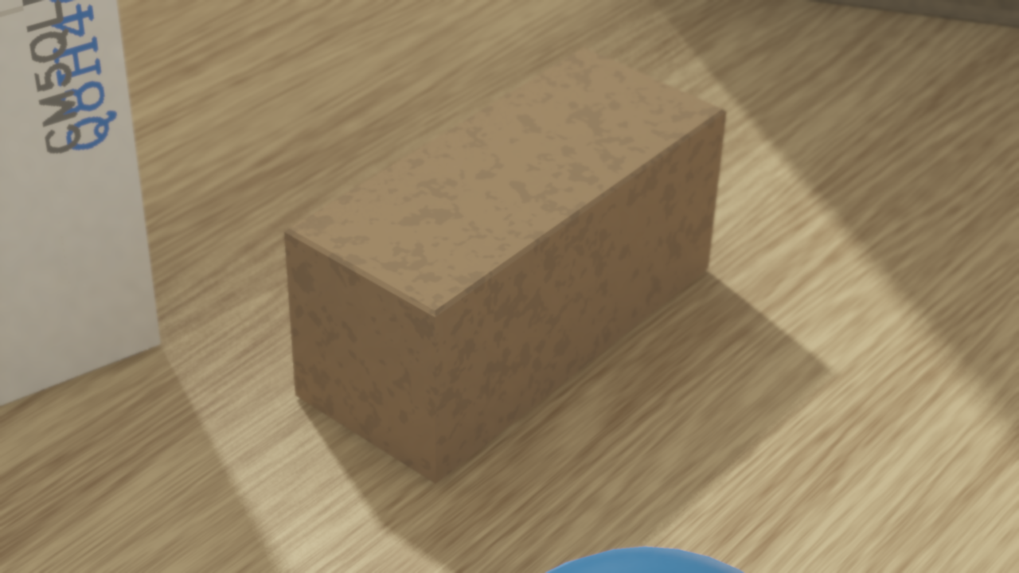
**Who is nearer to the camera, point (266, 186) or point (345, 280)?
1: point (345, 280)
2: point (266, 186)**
1

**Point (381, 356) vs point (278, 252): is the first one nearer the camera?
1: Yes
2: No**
1

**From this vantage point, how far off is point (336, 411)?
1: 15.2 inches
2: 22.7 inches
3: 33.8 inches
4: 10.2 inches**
1

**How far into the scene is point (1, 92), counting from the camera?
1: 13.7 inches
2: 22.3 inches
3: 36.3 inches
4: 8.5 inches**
1

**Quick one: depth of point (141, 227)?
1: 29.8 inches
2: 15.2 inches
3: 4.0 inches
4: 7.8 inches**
2

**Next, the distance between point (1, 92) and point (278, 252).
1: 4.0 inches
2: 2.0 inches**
1

